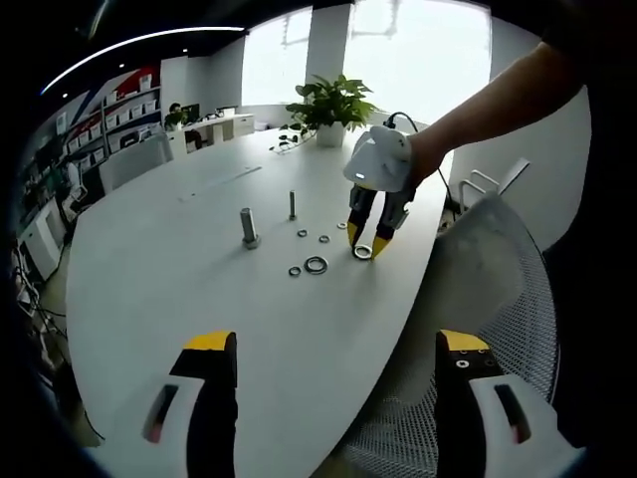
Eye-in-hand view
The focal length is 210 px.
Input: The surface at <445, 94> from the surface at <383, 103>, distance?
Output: About 82.3 cm
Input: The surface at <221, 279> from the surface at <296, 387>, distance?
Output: About 19.2 cm
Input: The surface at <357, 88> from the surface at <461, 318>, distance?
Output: About 96.6 cm
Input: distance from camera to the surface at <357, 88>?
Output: About 76.0 cm
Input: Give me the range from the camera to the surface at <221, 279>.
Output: About 28.6 cm
